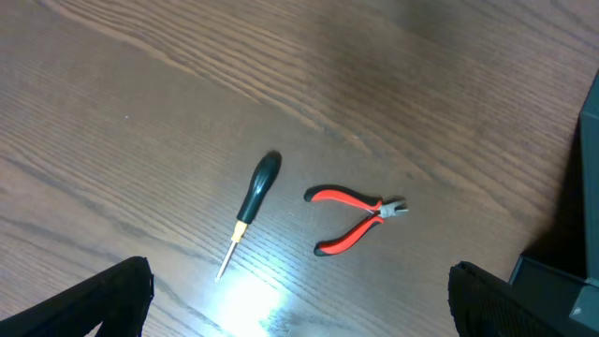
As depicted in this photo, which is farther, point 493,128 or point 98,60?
point 98,60

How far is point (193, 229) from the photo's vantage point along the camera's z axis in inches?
13.69

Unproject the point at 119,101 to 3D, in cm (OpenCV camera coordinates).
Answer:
(-21.8, -8.0, 36.0)

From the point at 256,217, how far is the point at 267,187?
1.51 inches

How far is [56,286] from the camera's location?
0.358m

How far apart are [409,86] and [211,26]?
23.8 cm

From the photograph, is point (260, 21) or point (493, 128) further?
point (260, 21)

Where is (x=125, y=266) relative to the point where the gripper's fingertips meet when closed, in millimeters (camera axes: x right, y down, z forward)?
(-48, -7, -11)

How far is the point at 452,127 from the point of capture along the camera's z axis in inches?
13.01

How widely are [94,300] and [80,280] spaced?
14.55 inches

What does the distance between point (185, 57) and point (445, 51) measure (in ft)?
0.976

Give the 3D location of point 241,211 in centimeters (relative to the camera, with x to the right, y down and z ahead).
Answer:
(-6.6, 4.6, 33.2)

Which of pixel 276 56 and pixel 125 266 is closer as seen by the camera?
pixel 125 266

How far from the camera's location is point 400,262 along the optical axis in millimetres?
329

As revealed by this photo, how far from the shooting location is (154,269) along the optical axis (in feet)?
1.146

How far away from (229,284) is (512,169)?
1.097ft

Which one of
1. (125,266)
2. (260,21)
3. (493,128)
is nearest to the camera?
(125,266)

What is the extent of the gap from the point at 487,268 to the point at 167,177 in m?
0.369

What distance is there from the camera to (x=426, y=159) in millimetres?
331

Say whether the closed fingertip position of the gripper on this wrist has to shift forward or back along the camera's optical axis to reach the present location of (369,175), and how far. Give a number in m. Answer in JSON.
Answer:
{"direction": "forward", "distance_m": 0.240}

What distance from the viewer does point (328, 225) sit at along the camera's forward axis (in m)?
0.337

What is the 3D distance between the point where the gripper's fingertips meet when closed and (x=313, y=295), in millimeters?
263

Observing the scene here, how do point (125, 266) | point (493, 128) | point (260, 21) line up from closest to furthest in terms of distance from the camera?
1. point (125, 266)
2. point (493, 128)
3. point (260, 21)

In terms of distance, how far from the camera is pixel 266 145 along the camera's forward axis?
34.5 cm

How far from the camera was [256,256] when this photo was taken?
34.1cm

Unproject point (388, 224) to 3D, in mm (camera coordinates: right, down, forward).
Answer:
(95, 60, 332)

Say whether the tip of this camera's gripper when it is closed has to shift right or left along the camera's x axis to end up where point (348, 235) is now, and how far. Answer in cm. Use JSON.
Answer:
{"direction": "right", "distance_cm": 5.1}
